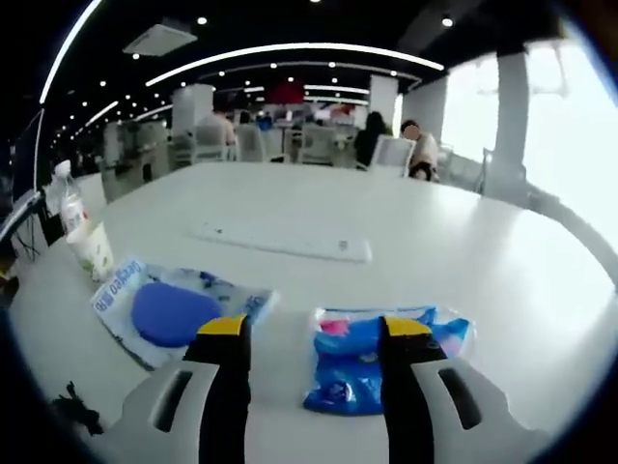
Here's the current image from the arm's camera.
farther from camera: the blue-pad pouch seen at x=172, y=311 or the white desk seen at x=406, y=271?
The white desk.

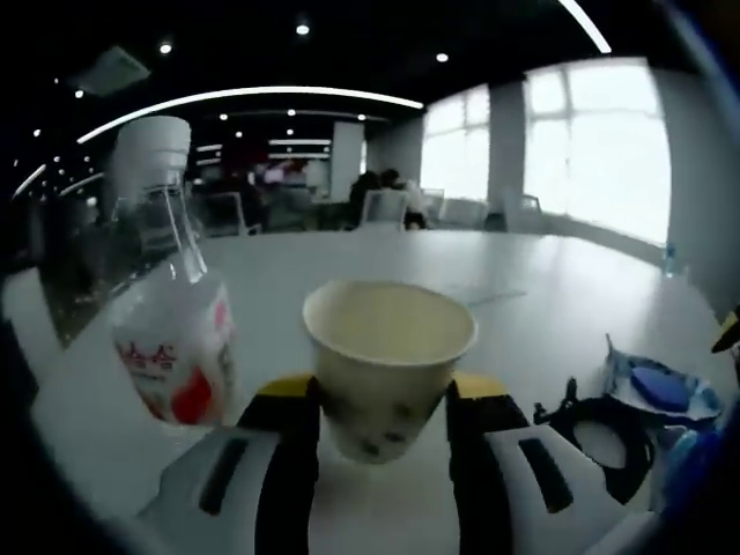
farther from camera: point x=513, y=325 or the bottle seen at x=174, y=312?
Point x=513, y=325.

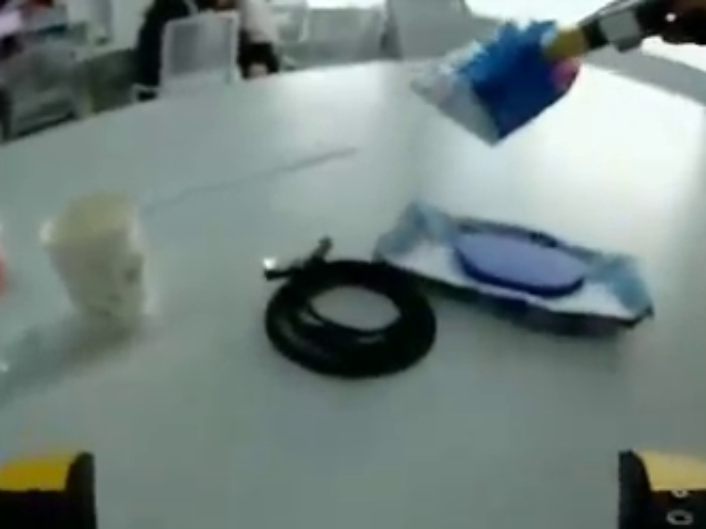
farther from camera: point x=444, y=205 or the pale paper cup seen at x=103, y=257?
Point x=444, y=205.

